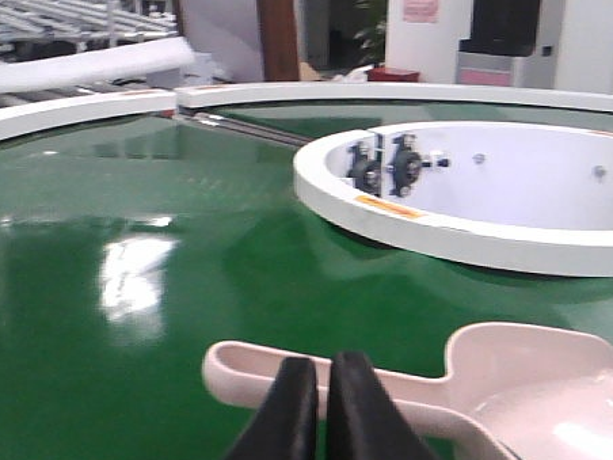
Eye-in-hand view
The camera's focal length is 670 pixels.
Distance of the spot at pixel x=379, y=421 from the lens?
Approximately 9.1 cm.
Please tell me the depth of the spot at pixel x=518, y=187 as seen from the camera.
Depth: 114.9 cm.
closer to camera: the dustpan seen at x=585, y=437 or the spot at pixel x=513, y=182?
The nearer one is the dustpan seen at x=585, y=437.
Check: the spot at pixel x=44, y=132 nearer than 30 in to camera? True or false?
false
